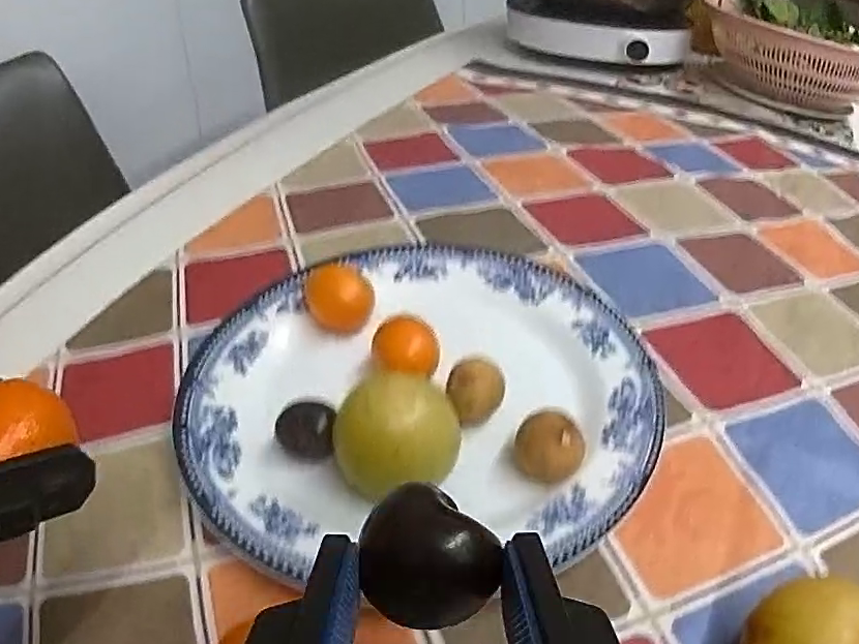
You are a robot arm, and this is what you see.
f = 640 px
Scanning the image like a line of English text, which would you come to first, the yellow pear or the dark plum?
The dark plum
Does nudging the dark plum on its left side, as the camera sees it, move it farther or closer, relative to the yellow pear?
Closer
